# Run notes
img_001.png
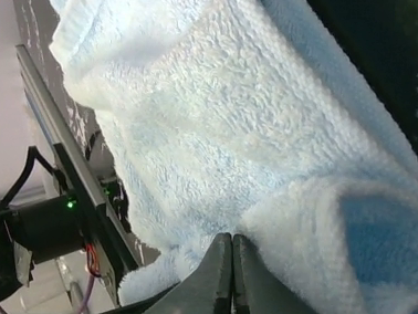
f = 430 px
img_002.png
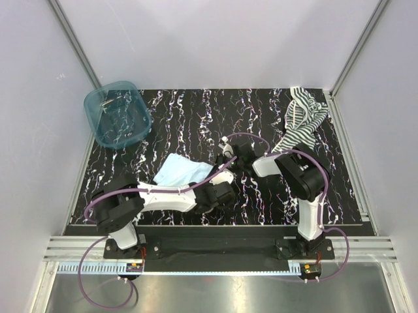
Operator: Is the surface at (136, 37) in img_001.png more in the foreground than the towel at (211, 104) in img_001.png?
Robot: No
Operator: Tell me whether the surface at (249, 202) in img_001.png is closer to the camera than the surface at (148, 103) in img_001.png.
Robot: Yes
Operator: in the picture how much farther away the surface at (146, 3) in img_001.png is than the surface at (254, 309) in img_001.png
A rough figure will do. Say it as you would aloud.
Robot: Eight centimetres
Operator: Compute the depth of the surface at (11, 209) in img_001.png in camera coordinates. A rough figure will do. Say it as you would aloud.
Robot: Forty-three centimetres
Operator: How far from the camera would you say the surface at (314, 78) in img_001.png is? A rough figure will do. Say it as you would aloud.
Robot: Ten centimetres
